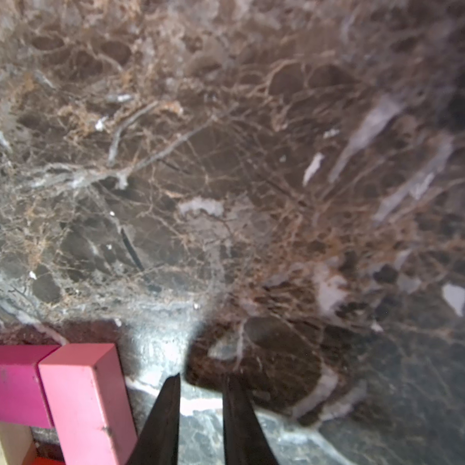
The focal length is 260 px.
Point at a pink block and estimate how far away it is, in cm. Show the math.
Pixel: (79, 372)
Endpoints: (52, 415), (127, 396)
Size in pixels = √((127 − 52)² + (415 − 396)²) = 77 px
True size ≈ 3.1 cm
Distance = focal length × true size / size in pixels = 260 × 3.1 / 77 = 10.5 cm
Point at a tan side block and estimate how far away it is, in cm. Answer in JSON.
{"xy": [2, 441], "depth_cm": 12.6}
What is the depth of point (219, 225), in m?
0.09
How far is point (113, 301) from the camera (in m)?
0.11
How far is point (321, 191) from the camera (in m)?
0.08
